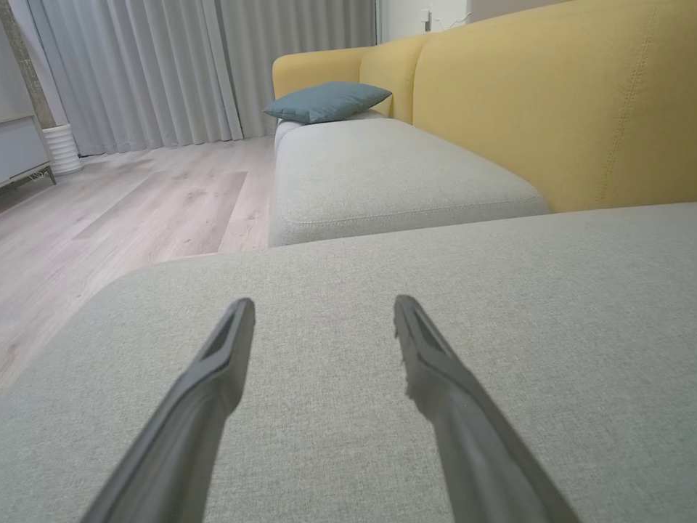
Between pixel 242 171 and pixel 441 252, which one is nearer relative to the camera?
pixel 441 252

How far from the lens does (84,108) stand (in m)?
3.25

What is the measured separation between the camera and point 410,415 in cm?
24.1

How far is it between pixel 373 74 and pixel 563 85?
5.564 feet

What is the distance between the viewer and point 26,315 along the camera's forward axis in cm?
101.8

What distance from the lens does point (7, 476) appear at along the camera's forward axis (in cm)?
21.3

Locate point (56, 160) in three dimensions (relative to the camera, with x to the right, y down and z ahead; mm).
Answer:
(-2336, -821, 2649)

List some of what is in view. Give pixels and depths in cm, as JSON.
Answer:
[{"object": "teal pillow", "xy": [326, 100], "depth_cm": 168.5}]

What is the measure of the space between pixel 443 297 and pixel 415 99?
1449mm

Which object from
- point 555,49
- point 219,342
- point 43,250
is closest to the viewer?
point 219,342

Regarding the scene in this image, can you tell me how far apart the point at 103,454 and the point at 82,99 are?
4191mm

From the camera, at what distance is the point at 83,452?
22.6cm

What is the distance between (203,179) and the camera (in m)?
2.32

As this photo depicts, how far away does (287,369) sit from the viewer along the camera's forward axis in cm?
28.0

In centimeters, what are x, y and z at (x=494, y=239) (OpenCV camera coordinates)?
(18.2, -2.8, 45.8)

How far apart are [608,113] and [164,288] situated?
762 mm

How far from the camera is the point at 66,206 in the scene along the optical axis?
6.493ft

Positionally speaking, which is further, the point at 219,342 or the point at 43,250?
the point at 43,250
